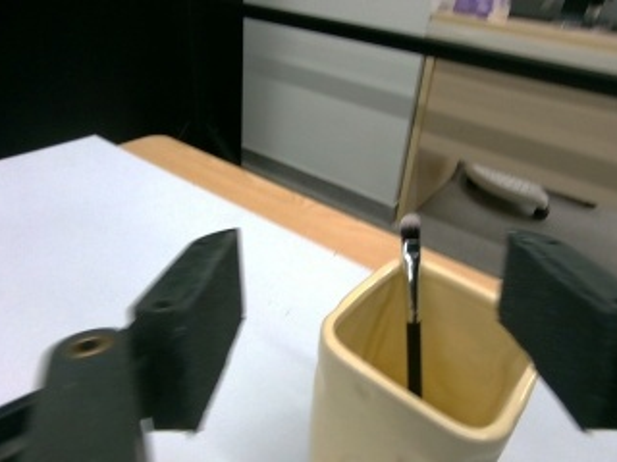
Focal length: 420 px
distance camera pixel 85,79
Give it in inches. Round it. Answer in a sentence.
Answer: From where the picture was taken, pixel 85,79 is about 50 inches away.
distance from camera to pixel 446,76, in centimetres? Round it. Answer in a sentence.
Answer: Pixel 446,76 sits 126 centimetres from the camera.
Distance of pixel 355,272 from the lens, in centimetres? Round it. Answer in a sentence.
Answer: Measured from the camera, pixel 355,272 is 37 centimetres away.
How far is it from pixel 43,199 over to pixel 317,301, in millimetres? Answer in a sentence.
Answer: The distance from pixel 43,199 to pixel 317,301 is 316 millimetres.
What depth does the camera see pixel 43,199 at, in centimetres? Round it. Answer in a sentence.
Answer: Along the camera's viewing axis, pixel 43,199 is 45 centimetres out.
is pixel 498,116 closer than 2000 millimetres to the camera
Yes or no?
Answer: yes
